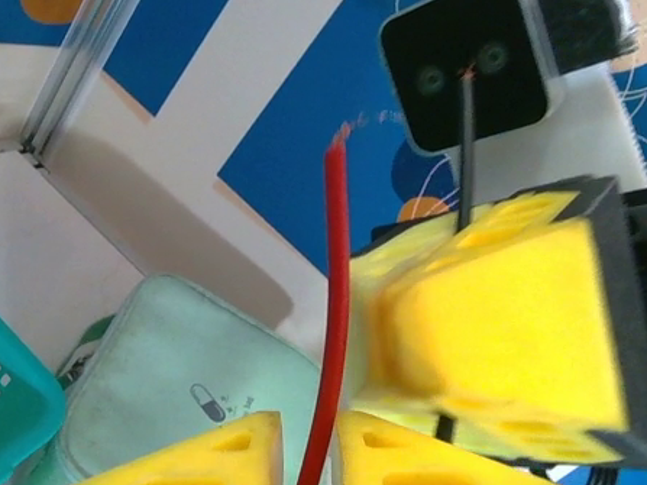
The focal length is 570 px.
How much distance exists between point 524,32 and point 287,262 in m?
0.573

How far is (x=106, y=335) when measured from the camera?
0.462 m

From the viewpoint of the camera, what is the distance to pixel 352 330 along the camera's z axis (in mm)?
92

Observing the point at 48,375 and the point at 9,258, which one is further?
the point at 9,258

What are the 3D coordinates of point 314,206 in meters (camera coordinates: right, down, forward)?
(-0.011, -0.043, 0.677)

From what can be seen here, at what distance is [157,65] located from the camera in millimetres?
694

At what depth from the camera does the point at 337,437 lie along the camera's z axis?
0.085m

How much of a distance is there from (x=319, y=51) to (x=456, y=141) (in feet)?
1.652

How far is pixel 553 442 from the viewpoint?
0.100m

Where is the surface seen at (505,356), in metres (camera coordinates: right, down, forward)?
(0.027, 0.017, 0.086)

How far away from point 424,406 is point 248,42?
62.8 centimetres

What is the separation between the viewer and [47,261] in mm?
594

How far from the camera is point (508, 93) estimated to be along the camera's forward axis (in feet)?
0.506

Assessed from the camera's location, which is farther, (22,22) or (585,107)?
(22,22)

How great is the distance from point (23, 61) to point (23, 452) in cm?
50.1

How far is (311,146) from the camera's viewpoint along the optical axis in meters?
0.660

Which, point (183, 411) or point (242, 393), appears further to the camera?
point (242, 393)
